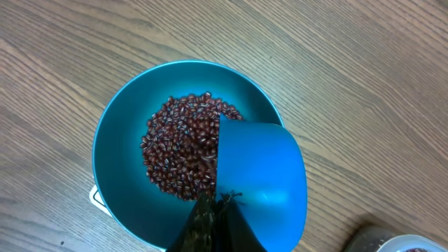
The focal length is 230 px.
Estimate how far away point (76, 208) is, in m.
0.290
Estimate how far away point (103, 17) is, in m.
0.279
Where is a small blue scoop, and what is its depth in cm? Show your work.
Position in the image: (260, 161)
Endpoints: (217, 182), (306, 187)
Size in the image = √((306 - 217)² + (187 - 182)²) = 89 px
Actual size ≈ 4.4 cm
Distance = focal length · actual size / size in the image = 230 · 4.4 / 89 = 11.4 cm
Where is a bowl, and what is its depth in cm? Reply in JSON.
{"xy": [147, 210], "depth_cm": 22.4}
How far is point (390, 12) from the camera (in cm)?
30.0
